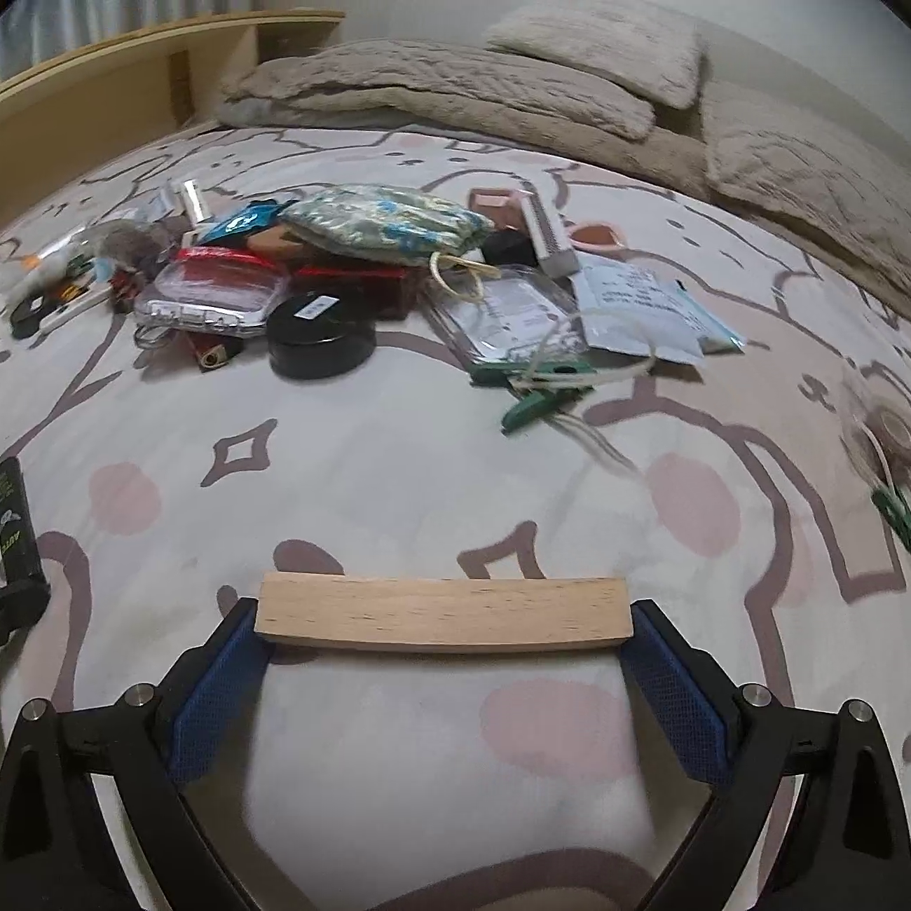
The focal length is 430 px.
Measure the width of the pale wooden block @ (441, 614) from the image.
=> 1.8 cm
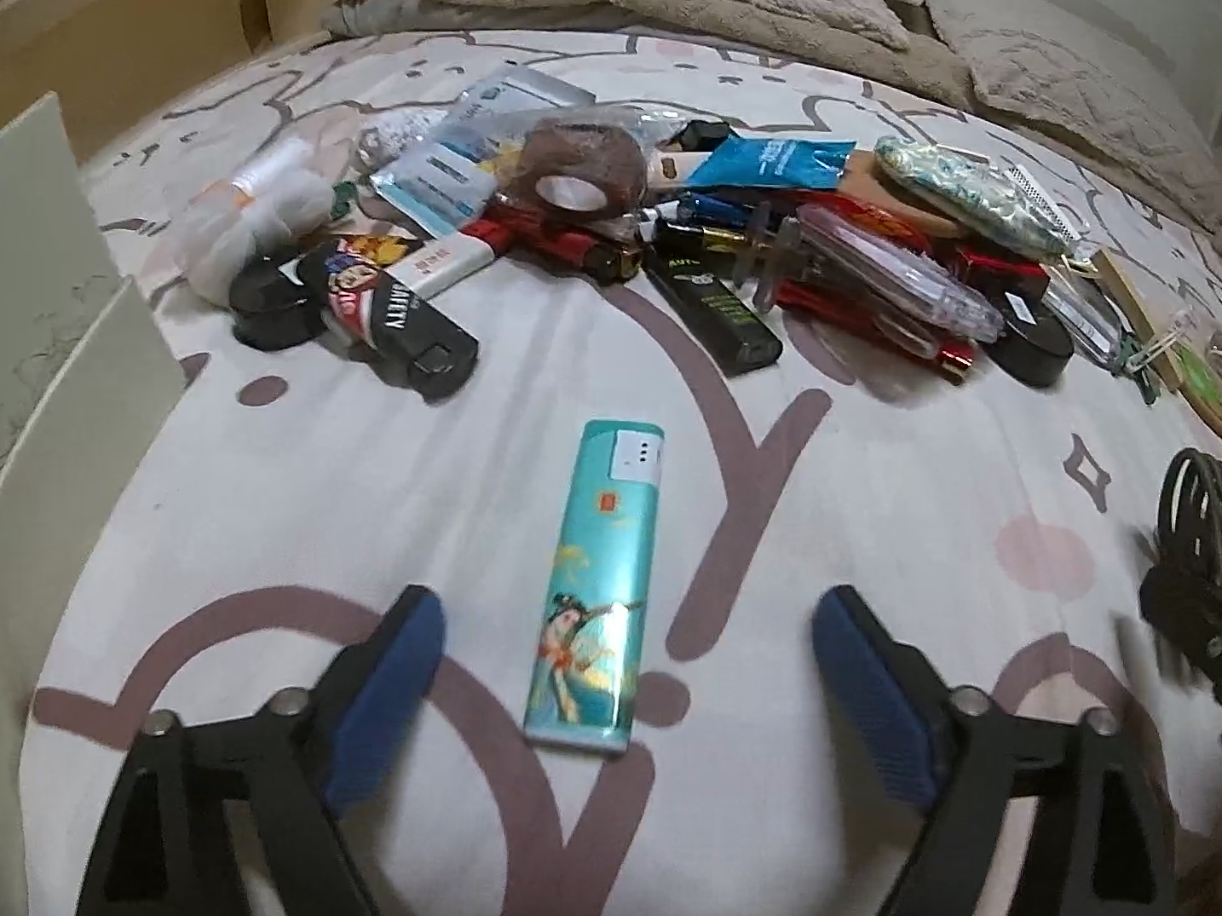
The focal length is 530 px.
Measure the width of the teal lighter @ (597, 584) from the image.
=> 2.1 cm
